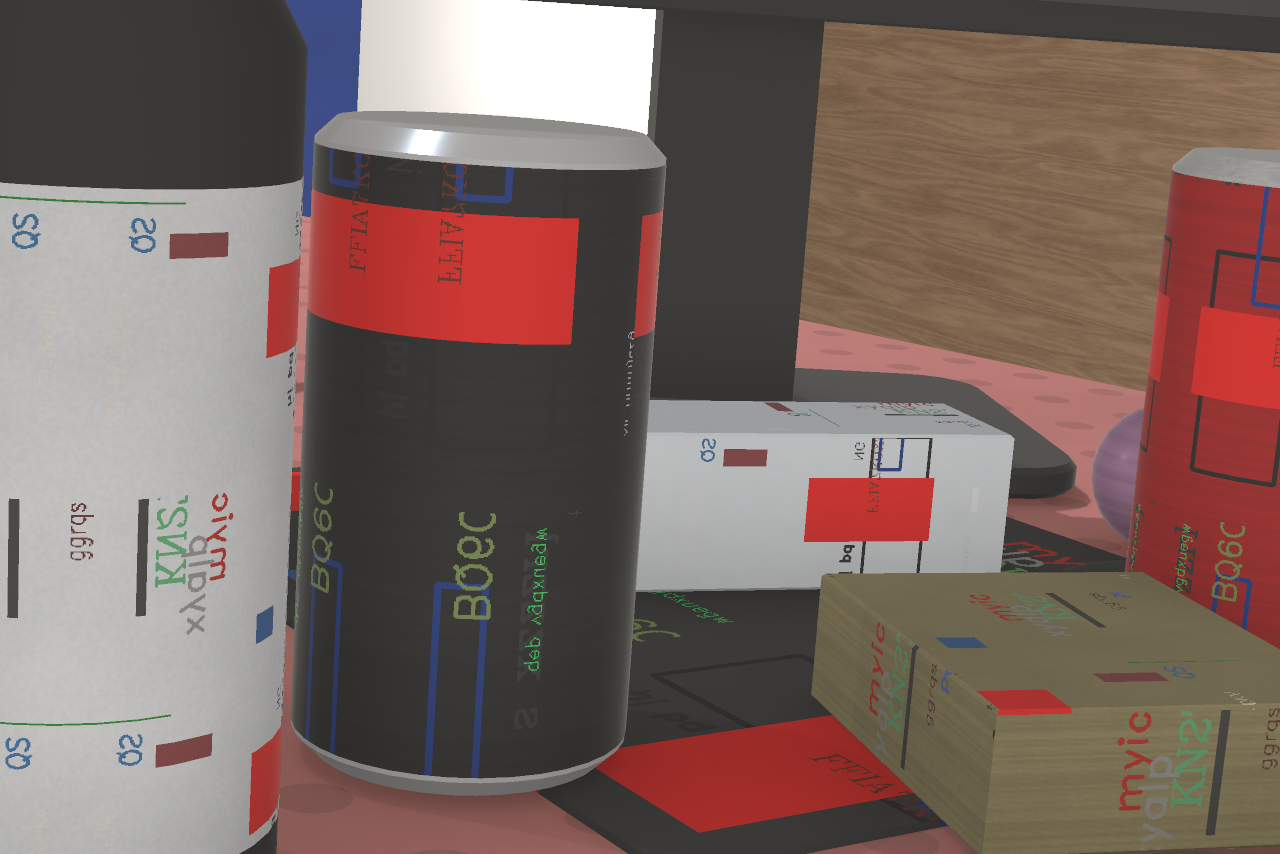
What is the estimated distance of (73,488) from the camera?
0.31 meters

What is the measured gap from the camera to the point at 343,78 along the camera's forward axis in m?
1.83

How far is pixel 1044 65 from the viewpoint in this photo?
15.109 feet

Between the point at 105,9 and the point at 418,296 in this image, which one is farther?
the point at 418,296

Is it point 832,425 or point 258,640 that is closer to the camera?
point 258,640

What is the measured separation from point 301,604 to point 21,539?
110 millimetres

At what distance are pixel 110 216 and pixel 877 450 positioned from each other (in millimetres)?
294

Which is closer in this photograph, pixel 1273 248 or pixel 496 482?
pixel 496 482

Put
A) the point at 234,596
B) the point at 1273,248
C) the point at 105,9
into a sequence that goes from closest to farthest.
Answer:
1. the point at 105,9
2. the point at 234,596
3. the point at 1273,248

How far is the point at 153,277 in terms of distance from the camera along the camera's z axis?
0.31m

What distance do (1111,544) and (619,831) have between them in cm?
29.1

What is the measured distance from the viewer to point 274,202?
0.32 m

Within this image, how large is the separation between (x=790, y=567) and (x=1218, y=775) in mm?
176

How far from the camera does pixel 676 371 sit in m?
0.76

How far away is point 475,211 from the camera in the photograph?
379 mm

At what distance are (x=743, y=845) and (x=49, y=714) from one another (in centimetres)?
13.3

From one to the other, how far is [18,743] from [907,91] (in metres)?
4.89

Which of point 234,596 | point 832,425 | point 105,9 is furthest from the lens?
point 832,425

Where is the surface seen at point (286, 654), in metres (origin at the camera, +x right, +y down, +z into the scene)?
(-0.079, 0.051, 0.486)

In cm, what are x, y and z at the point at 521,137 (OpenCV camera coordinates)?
(-2.1, -5.1, 38.1)

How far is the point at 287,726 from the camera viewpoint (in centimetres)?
44.0

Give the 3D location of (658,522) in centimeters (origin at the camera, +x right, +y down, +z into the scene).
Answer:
(0.5, 2.4, 54.7)

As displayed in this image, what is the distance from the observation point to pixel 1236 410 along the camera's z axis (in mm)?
473
